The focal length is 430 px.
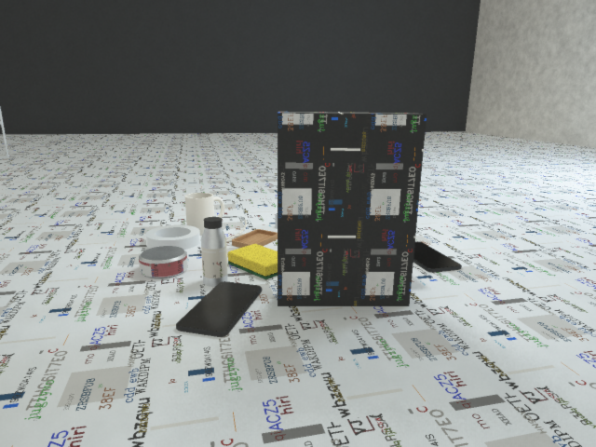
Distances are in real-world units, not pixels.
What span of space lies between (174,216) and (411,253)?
0.723 meters

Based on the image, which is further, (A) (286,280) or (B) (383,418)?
(A) (286,280)

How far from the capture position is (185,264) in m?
0.791

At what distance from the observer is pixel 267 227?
1075 mm

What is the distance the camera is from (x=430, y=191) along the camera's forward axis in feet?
5.013

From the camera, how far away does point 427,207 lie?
4.269 ft

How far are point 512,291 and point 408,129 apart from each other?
0.348m

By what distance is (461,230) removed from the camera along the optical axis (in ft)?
3.516

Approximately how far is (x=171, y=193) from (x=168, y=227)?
0.496m

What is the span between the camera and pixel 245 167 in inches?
79.29

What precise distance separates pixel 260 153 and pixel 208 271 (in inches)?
73.63

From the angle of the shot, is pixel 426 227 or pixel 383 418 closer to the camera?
pixel 383 418

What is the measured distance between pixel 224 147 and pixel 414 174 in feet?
7.579

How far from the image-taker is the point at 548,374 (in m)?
0.509

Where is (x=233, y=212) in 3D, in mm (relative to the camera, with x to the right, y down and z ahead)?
(-181, -30, 1211)

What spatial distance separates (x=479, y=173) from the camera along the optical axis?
191.2cm

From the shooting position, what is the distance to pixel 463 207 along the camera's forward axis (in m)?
1.306

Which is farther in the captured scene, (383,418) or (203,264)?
(203,264)

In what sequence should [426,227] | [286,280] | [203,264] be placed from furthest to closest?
[426,227] → [203,264] → [286,280]

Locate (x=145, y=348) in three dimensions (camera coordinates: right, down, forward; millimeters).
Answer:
(-194, 160, 552)

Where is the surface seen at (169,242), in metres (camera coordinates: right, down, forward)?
(-0.265, 0.039, 0.897)

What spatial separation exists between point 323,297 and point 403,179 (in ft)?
0.703

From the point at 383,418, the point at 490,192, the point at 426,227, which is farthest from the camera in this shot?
the point at 490,192
